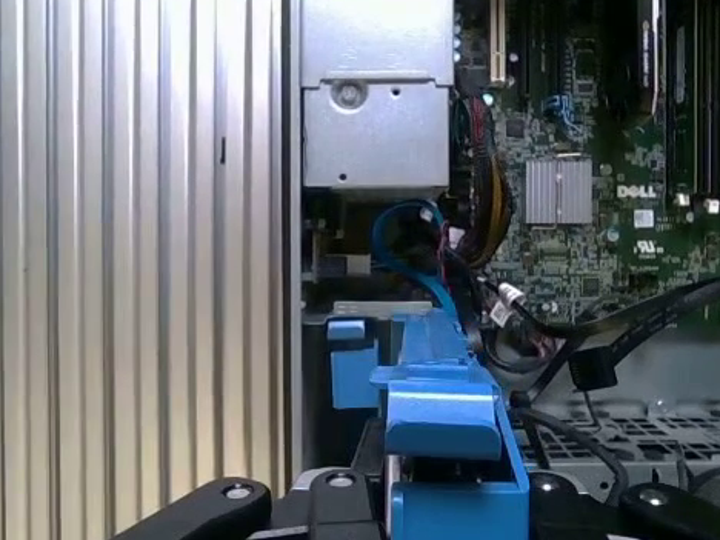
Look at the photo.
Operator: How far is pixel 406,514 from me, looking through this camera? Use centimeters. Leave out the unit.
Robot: 10.6
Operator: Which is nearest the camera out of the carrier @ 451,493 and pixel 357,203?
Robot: carrier @ 451,493
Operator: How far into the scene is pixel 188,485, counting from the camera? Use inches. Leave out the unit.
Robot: 17.3
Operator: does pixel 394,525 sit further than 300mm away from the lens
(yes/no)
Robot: No.
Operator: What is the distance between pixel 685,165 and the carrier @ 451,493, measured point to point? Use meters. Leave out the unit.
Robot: 0.344
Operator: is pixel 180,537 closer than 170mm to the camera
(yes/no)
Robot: Yes.
